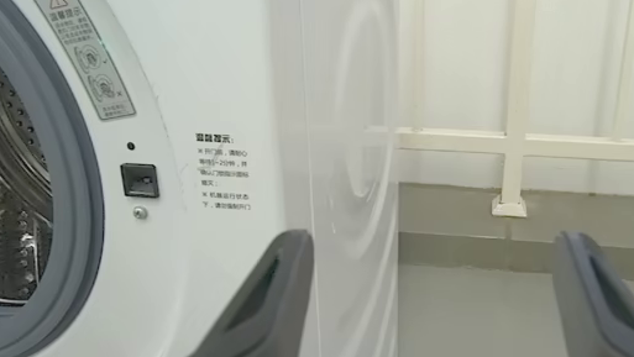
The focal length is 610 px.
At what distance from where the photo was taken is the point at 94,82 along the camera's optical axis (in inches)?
14.90

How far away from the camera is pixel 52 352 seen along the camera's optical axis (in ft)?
1.553

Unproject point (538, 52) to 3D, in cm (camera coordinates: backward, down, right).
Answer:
(-112.3, -24.4, 42.6)

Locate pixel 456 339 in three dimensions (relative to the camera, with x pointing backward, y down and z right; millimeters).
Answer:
(-945, 253, 218)

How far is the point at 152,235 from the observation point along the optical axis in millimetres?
409

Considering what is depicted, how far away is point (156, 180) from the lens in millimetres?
392

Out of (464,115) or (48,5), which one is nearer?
(48,5)

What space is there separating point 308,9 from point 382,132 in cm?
28.0

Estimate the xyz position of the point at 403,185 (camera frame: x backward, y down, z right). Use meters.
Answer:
(-1.311, 0.017, 0.187)

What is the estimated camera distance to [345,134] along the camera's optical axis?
0.481 metres

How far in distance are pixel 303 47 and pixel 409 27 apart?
813mm

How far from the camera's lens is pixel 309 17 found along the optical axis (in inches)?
14.62

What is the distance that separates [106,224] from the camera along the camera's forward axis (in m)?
0.419

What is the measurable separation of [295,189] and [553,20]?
909mm

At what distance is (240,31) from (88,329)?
0.254 m

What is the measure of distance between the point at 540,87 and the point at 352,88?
0.773 meters

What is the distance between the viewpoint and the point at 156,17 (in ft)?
1.092

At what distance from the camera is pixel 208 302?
15.39 inches

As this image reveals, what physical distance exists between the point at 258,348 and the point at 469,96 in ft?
3.798

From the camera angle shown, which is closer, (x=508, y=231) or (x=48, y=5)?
(x=48, y=5)
